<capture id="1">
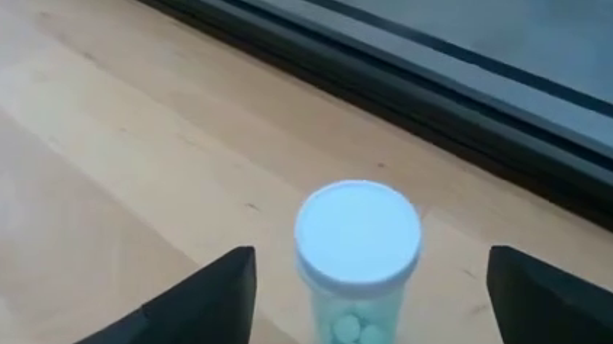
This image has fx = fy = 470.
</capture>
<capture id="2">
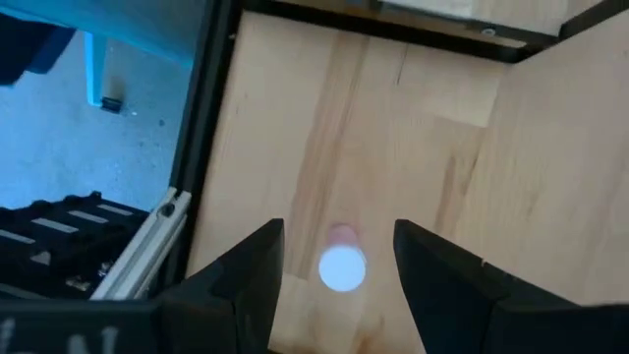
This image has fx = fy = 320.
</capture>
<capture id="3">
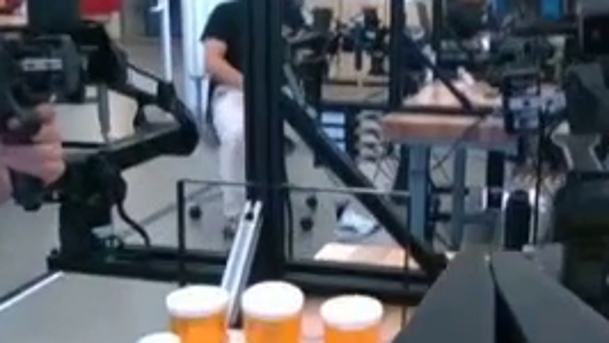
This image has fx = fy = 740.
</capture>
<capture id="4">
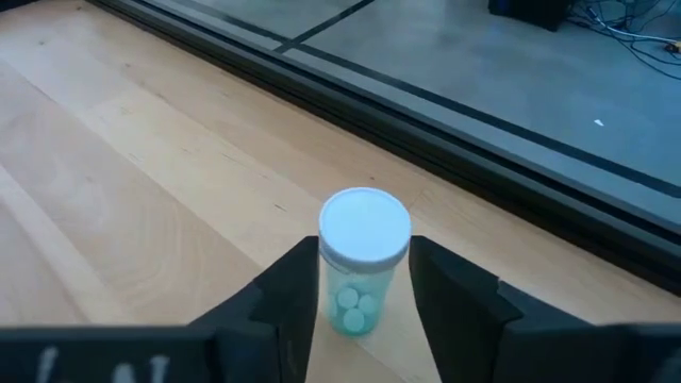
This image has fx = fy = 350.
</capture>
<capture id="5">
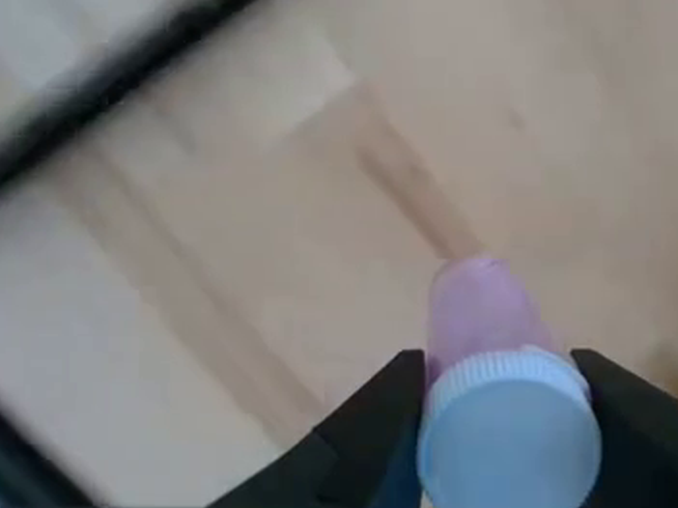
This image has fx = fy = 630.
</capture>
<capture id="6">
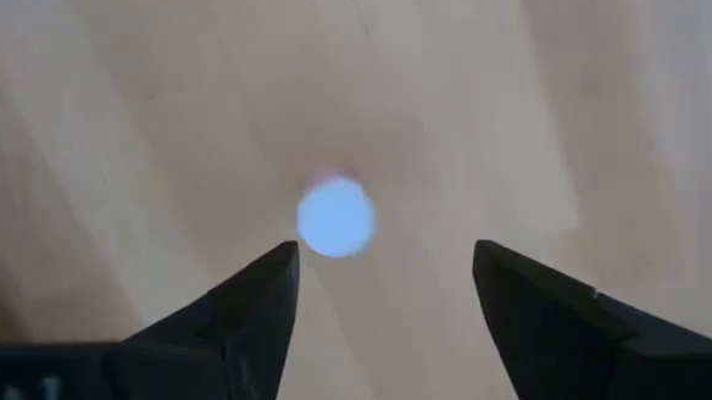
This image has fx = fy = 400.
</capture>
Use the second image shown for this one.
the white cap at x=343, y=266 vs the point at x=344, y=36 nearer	The white cap at x=343, y=266.
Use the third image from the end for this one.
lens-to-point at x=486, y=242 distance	165 millimeters.
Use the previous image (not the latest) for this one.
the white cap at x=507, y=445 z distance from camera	79 millimeters.
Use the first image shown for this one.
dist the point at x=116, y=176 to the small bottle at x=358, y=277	137 millimeters.
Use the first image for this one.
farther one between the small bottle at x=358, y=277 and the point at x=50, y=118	The point at x=50, y=118.
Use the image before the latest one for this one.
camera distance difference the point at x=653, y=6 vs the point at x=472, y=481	166 millimeters.
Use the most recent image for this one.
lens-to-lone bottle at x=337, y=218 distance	133 millimeters.
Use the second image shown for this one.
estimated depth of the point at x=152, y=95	1072 millimeters.
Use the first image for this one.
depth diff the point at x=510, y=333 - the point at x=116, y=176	-102 millimeters.
